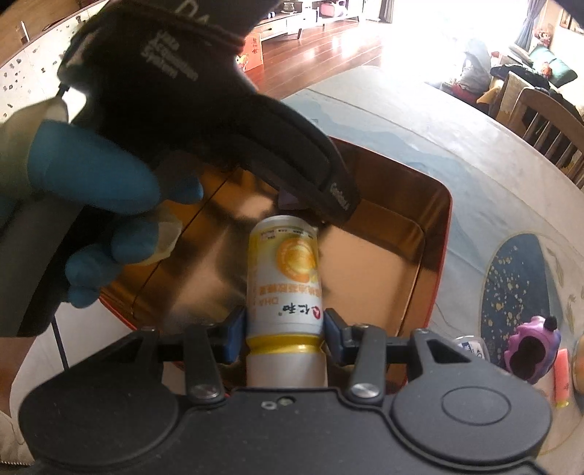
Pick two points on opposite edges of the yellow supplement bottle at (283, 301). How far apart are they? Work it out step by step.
Physical span ~ 3.7 cm
Endpoints: (246, 303), (322, 300)
Apparent span = sqrt((322 - 246)**2 + (303 - 300)**2) = 76 px
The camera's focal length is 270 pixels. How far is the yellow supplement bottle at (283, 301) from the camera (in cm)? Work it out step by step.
Depth = focal length * physical span / apparent span = 270 * 3.7 / 76 = 13.1 cm
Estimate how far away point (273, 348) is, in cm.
11.4
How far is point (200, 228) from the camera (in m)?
0.221
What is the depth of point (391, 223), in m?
0.214
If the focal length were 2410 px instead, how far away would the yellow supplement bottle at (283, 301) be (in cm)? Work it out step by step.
Depth = focal length * physical span / apparent span = 2410 * 3.7 / 76 = 117.3 cm
